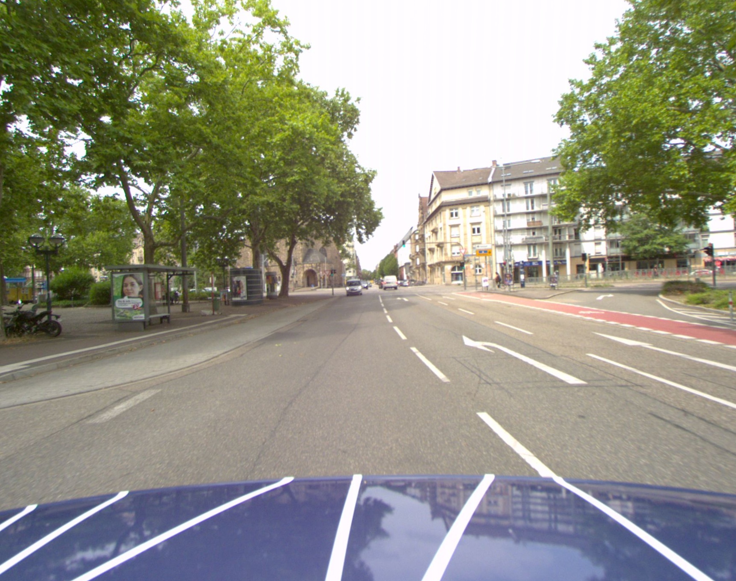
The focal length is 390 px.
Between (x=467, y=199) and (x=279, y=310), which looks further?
(x=467, y=199)

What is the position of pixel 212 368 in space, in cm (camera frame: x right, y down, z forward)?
(-335, 167, 834)

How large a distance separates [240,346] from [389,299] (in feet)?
64.9

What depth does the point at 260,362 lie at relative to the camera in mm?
8710

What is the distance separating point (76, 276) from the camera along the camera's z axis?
119 ft

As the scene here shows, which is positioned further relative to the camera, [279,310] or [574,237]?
[574,237]

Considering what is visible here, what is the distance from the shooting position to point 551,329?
462 inches

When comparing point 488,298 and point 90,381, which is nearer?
point 90,381

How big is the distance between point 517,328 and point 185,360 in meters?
9.29

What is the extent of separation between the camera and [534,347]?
8.94 metres

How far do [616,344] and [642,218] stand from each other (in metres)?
63.8

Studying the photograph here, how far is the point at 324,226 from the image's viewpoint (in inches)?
1673

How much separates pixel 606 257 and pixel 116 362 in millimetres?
75342

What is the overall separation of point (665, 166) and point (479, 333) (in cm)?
2390

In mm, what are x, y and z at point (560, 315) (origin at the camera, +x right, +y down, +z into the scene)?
(7304, 949, 15099)

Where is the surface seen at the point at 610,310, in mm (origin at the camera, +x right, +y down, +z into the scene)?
(10234, 834, 16829)

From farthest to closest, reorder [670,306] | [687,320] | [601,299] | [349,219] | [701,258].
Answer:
[701,258]
[349,219]
[601,299]
[670,306]
[687,320]

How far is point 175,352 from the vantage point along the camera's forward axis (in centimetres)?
1061

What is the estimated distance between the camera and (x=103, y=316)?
79.1 feet

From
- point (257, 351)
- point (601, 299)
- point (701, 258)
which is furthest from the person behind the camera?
point (701, 258)

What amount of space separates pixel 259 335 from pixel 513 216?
65.4m

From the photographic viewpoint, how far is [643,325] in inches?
478

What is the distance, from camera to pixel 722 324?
470 inches
